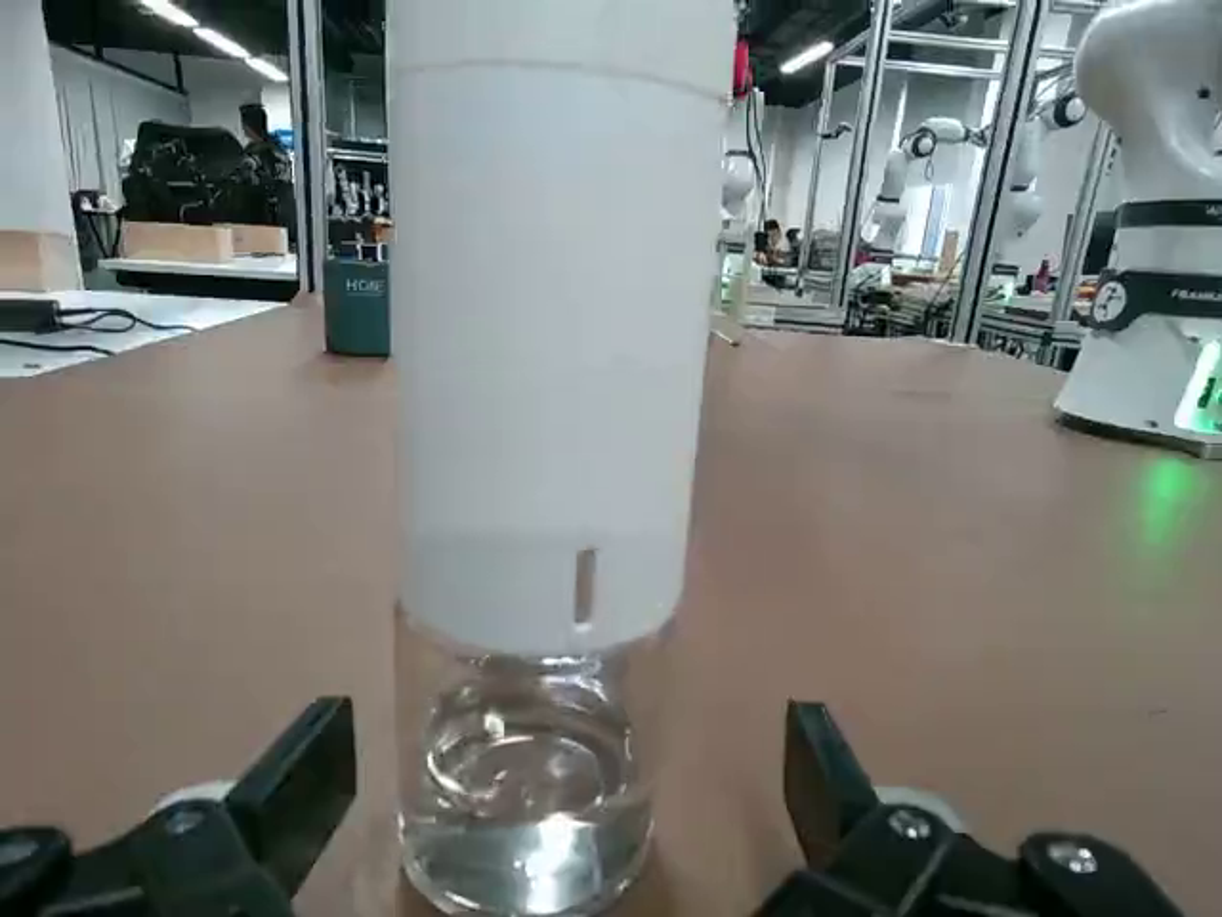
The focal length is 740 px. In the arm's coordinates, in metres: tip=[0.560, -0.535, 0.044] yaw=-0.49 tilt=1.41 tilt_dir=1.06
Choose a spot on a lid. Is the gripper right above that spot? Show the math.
Lid: pixel (556, 323)
Going straight down, the gripper lands at: (565, 894)
Error right in the picture ≈ -0.006 m
Error up in the picture ≈ -0.012 m (as if seen from straight overhead; perspective puts the point's pixel above the landing spot)
Picture right, in the arm's axes = (cos(yaw), sin(yaw)) = (cos(-0.49), sin(-0.49)) = (0.882, -0.471)
Picture up, in the arm's axes = (-sin(yaw), cos(yaw)) = (0.471, 0.882)
Move = error right × picture right + error up × picture up = -0.006 × (0.882, -0.471) + (-0.012) × (0.471, 0.882) = (-0.011, -0.008) m
New position = tip + move = (0.560, -0.535) + (-0.011, -0.008) = (0.549, -0.543) m
Length of the move = √((-0.011)² + (-0.008)²) = 0.014 m
Lined up (within 0.02 m)? 0.014 < 0.02, so yes
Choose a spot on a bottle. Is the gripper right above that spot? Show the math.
Bottle: pixel (527, 784)
Going straight down, the gripper lands at: (565, 894)
Error right in the picture ≈ -0.009 m
Error up in the picture ≈ -0.009 m (as if seen from straight overhead; perspective puts the point's pixel above the landing spot)
Picture right, in the arm's axes = (cos(yaw), sin(yaw)) = (cos(-0.49), sin(-0.49)) = (0.882, -0.471)
Picture up, in the arm's axes = (-sin(yaw), cos(yaw)) = (0.471, 0.882)
Move = error right × picture right + error up × picture up = -0.009 × (0.882, -0.471) + (-0.009) × (0.471, 0.882) = (-0.012, -0.004) m
New position = tip + move = (0.560, -0.535) + (-0.012, -0.004) = (0.548, -0.539) m
Length of the move = √((-0.012)² + (-0.004)²) = 0.013 m
Lined up (within 0.02 m)? 0.013 < 0.02, so yes
